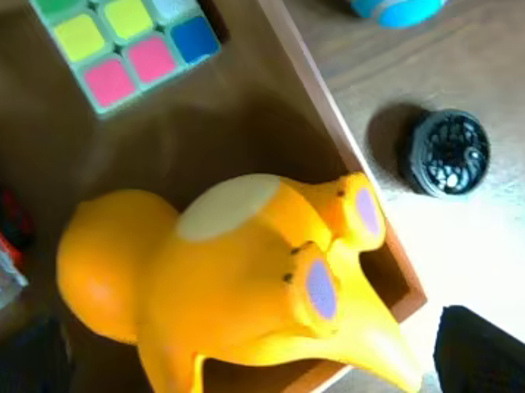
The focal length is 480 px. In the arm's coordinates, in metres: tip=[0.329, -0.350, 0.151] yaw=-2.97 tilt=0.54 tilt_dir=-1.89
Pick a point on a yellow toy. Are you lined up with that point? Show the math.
Yellow toy: at (229, 282)
Spot straight below the gripper: (210, 281)
Gap right in the picture ~ 0.005 m
Gap up in the picture ~ 0.000 m
Picture right, in the arm's axes = (cos(yaw), sin(yaw)) = (cos(-2.97), sin(-2.97)) = (-0.985, -0.171)
Picture up, in the arm's axes = (-sin(yaw), cos(yaw)) = (0.171, -0.985)
Move = gap right * picture right + gap up * picture up = 0.005 * (-0.985, -0.171) + 0.000 * (0.171, -0.985) = (-0.005, -0.001) m
Goal = tip + move = (0.329, -0.350) + (-0.005, -0.001) = (0.324, -0.351) m
Length of the move = sqrt((-0.005)**2 + (-0.001)**2) = 0.005 m
Lined up (within 0.02 m)? 0.005 < 0.02, so yes
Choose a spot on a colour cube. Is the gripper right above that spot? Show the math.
Colour cube: at (115, 3)
Spot straight below the gripper: (210, 281)
Gap right in the picture ~ -0.030 m
Gap up in the picture ~ 0.097 m
Picture right, in the arm's axes = (cos(yaw), sin(yaw)) = (cos(-2.97), sin(-2.97)) = (-0.985, -0.171)
Picture up, in the arm's axes = (-sin(yaw), cos(yaw)) = (0.171, -0.985)
Move = gap right * picture right + gap up * picture up = -0.030 * (-0.985, -0.171) + 0.097 * (0.171, -0.985) = (0.046, -0.090) m
Goal = tip + move = (0.329, -0.350) + (0.046, -0.090) = (0.375, -0.440) m
Length of the move = sqrt(0.046**2 + (-0.090)**2) = 0.101 m
Lined up (within 0.02 m)? 0.101 >= 0.02, so no
